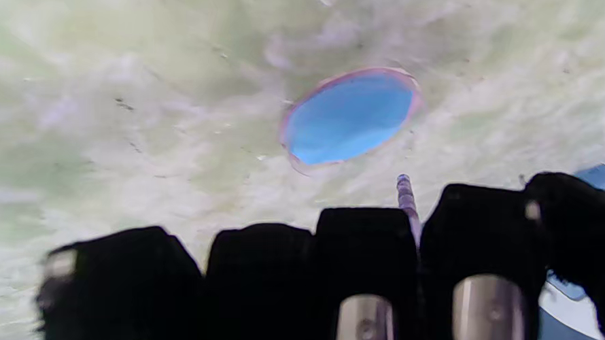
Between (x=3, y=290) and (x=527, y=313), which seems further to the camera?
(x=3, y=290)

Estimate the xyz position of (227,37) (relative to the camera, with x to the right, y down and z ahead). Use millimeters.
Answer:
(-29, -52, 150)

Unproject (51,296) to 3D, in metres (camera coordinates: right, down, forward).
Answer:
(-0.051, 0.026, 0.082)

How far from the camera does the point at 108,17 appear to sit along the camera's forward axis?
0.131 metres

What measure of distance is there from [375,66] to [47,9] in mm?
134

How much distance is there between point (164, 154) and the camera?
0.658ft

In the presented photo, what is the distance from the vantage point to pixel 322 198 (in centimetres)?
31.3

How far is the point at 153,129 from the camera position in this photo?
0.182m

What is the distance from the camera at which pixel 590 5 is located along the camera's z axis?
198 mm

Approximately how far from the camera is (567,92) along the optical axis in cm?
28.9

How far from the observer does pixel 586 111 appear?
34.1 cm

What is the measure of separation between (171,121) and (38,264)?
161 mm

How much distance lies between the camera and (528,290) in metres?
0.072

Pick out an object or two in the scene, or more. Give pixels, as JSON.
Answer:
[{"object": "thin glass rod", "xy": [406, 194]}]

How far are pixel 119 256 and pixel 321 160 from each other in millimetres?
180

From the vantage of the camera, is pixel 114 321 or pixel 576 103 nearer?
pixel 114 321

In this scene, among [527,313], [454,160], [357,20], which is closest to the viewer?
[527,313]
